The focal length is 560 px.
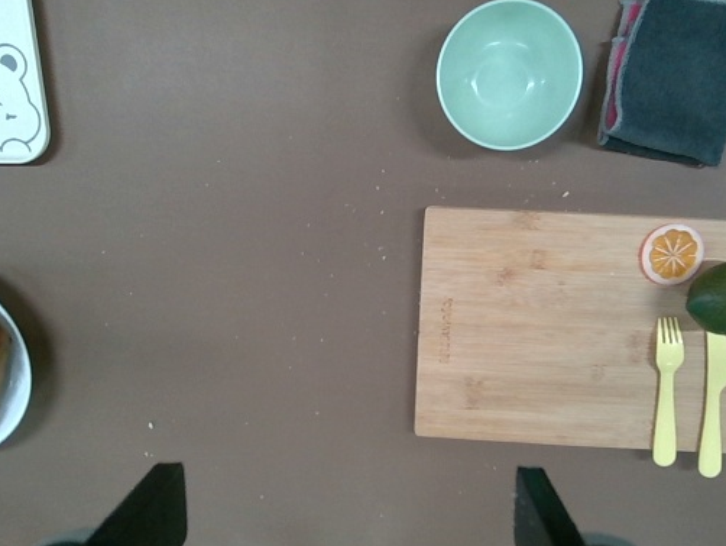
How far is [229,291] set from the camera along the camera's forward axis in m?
0.582

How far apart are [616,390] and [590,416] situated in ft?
0.122

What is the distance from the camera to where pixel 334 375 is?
589mm

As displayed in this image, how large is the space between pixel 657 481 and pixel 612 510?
0.187ft

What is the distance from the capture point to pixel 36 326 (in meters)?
0.618

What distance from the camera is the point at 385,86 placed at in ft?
1.699

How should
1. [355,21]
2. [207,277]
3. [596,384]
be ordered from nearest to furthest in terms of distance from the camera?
[355,21] → [596,384] → [207,277]

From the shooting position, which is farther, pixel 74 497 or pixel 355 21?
pixel 74 497

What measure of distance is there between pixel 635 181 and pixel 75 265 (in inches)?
22.27

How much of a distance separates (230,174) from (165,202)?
7.4 centimetres

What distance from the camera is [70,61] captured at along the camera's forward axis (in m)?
0.548

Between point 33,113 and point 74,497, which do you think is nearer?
point 33,113

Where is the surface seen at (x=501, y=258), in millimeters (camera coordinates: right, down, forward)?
(132, -14, 527)

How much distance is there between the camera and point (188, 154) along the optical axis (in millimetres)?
555

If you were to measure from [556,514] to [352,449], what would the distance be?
0.509m

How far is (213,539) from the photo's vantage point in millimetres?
654

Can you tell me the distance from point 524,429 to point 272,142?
0.380 metres

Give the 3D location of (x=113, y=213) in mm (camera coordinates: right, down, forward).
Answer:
(-252, -60, 578)

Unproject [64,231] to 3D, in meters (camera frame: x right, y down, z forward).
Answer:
(-0.306, -0.043, 0.589)

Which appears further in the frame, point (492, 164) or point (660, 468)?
point (660, 468)

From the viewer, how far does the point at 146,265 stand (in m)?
0.586

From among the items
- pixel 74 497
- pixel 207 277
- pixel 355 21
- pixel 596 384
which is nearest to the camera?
pixel 355 21

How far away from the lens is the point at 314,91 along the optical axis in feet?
1.729
